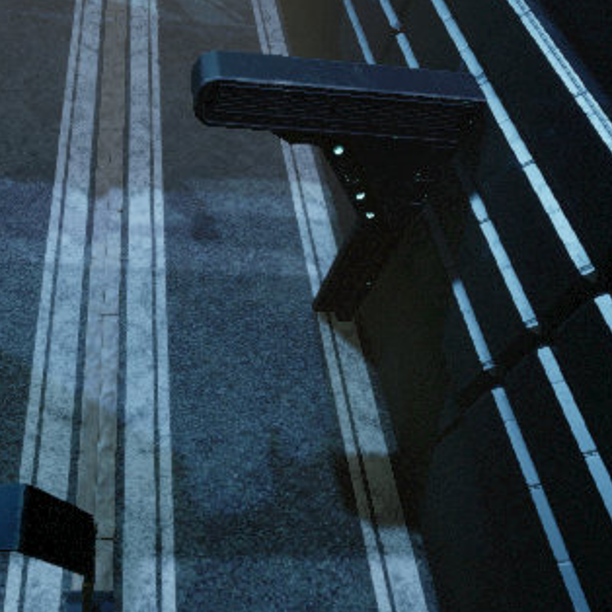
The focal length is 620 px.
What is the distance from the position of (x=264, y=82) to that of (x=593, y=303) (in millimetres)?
4128

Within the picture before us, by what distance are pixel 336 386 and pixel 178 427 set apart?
286cm

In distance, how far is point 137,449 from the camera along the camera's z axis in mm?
9331

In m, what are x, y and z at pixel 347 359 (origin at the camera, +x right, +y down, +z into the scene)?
(0.63, 0.92, 11.48)

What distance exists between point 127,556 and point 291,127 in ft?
20.3

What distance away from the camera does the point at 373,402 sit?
36.5 feet

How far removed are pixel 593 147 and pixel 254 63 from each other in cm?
369

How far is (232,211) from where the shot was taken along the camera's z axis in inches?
503

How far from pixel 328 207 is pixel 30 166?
250 inches

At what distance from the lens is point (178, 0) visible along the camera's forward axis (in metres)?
17.0

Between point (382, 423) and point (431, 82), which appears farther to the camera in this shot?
point (382, 423)

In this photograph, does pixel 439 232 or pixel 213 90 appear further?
pixel 439 232

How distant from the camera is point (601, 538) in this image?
6.50 metres

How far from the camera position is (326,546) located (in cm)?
945

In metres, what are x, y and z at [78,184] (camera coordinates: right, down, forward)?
(-4.67, -2.51, 12.03)

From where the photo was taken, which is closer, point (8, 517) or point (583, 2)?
point (8, 517)

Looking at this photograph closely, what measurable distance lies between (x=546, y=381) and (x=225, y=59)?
504 centimetres

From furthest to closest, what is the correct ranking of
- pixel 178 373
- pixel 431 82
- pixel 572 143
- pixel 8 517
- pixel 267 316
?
1. pixel 267 316
2. pixel 178 373
3. pixel 431 82
4. pixel 572 143
5. pixel 8 517

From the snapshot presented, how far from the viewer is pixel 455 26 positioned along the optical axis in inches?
358

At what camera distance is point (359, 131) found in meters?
8.25

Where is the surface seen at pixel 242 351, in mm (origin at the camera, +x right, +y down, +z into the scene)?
(-1172, 780, 10907)

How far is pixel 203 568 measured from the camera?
870 cm

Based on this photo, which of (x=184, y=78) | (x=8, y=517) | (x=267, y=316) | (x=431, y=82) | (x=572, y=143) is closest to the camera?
(x=8, y=517)
